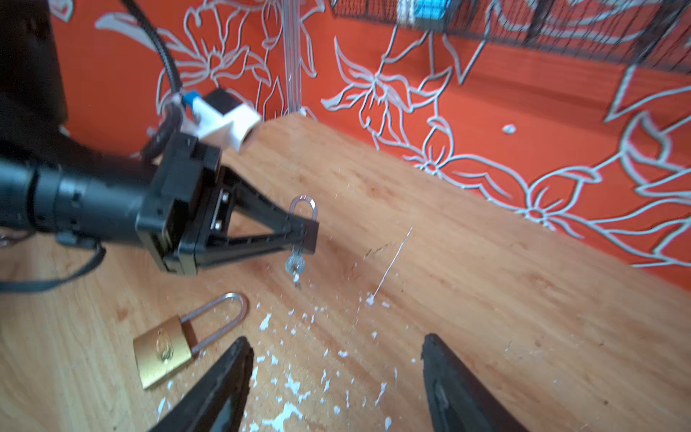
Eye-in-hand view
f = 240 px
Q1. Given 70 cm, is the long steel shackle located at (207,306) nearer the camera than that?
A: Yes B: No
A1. A

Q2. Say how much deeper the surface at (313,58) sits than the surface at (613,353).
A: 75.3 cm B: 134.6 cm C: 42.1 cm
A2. C

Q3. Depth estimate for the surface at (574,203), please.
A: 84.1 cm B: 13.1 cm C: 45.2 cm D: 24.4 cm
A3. C

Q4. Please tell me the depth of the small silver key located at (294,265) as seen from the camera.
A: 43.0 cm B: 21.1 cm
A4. B

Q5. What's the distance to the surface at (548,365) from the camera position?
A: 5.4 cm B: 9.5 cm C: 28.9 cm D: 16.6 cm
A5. C

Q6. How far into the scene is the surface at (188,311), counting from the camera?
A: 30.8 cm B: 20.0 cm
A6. A

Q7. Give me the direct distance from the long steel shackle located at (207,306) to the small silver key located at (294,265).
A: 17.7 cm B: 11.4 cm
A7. A

